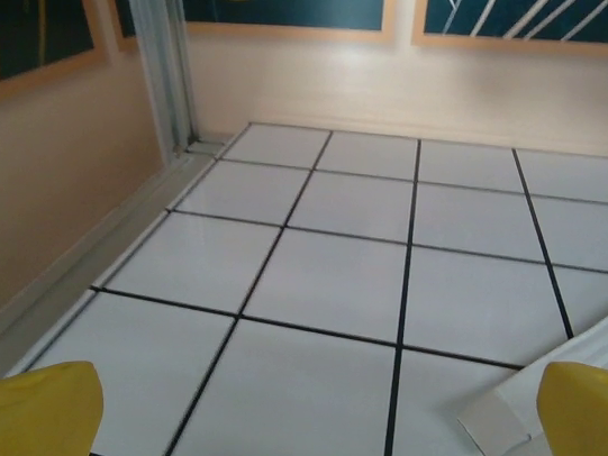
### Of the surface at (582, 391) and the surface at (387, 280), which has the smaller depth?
surface at (582, 391)

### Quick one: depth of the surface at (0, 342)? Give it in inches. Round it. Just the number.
11

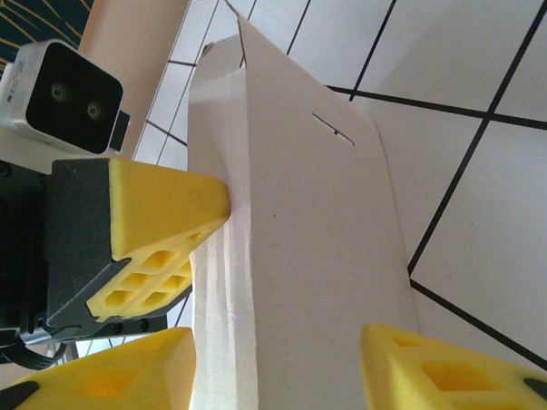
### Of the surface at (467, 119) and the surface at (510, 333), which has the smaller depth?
surface at (510, 333)

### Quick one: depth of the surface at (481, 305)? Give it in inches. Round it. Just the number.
7

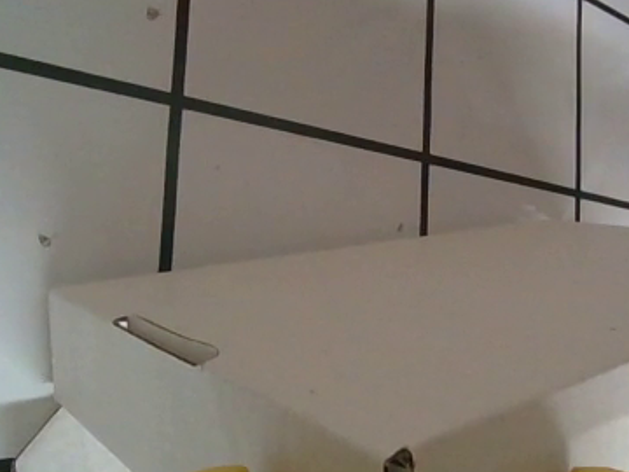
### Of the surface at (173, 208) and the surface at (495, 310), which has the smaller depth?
surface at (495, 310)

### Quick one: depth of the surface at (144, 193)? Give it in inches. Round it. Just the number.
8

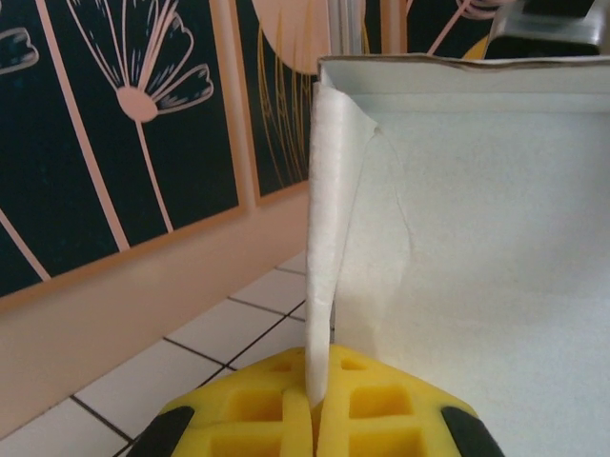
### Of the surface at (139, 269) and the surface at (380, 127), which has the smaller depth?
surface at (380, 127)

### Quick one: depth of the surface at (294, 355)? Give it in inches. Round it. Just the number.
3

